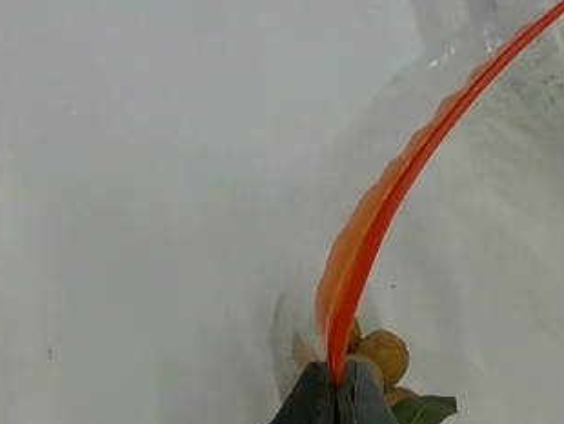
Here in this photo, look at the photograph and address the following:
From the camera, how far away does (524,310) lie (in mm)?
415

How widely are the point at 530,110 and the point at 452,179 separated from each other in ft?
0.223

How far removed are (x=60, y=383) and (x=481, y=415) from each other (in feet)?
0.750

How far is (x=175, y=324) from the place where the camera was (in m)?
0.378

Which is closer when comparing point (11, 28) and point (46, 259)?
point (46, 259)

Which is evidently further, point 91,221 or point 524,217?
point 524,217

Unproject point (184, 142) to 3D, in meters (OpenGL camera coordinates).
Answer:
(-0.054, 0.038, -0.414)

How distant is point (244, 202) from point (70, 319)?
113 mm

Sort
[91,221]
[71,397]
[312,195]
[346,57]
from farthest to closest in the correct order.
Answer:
[346,57] → [312,195] → [91,221] → [71,397]

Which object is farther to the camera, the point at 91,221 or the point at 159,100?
the point at 159,100

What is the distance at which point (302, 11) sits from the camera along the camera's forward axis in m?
0.457

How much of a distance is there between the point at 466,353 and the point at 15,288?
0.248 m

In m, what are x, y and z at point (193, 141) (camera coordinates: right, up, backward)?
(-0.049, 0.039, -0.415)

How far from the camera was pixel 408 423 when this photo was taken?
1.224 ft

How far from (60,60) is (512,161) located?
27.4 centimetres

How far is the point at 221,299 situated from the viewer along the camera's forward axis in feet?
1.268

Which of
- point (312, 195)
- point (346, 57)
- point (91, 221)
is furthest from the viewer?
point (346, 57)

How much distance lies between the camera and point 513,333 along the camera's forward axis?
0.409m

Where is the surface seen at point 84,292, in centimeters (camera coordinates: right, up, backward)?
(-10.2, -4.2, -37.6)

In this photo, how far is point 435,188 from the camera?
16.97 inches

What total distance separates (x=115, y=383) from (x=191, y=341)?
4.4 cm

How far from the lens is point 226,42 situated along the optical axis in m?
0.440

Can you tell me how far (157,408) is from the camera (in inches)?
14.23
